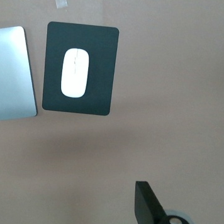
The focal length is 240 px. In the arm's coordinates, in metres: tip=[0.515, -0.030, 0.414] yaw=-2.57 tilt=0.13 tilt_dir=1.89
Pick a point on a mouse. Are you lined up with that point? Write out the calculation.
Mouse: at (74, 72)
Spot straight below the gripper: (80, 84)
Offset right in the image ≈ -0.013 m
Offset up in the image ≈ 0.028 m
Image right, in the arm's axes = (cos(yaw), sin(yaw)) = (cos(-2.57), sin(-2.57)) = (-0.841, -0.541)
Image up, in the arm's axes = (-sin(yaw), cos(yaw)) = (0.541, -0.841)
Move = offset right · image right + offset up · image up = -0.013 · (-0.841, -0.541) + 0.028 · (0.541, -0.841) = (0.026, -0.017) m
Goal = tip + move = (0.515, -0.030) + (0.026, -0.017) = (0.541, -0.047) m
Distance to move = √(0.026² + (-0.017)²) = 0.031 m
Lined up (within 0.02 m)? 0.031 ≥ 0.02, so no
